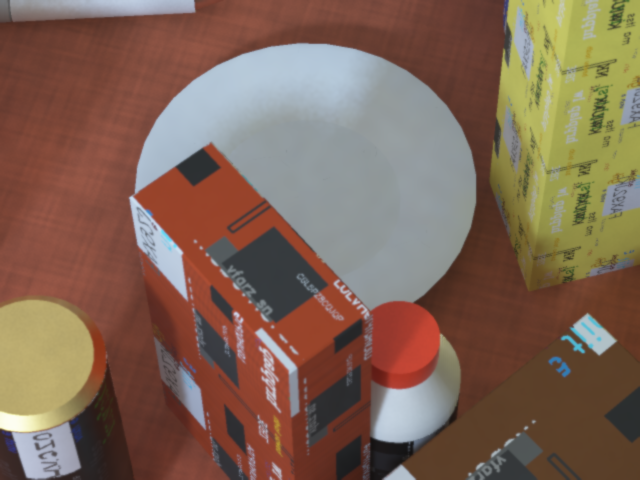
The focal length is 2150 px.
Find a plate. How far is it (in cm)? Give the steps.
Position in the image: (335, 159)
Edges: (185, 88), (468, 230)
Size in the image = sqrt((468 - 185)**2 + (230 - 88)**2) = 317 px
Actual size ~ 14.1 cm
Distance from the camera = focal length * actual size / size in the image = 2150 * 14.1 / 317 = 95.6 cm
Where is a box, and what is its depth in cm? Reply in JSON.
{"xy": [252, 329], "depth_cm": 71.1}
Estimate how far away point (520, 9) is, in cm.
80.3
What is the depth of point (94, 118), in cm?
95.3
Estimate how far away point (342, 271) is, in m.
0.91
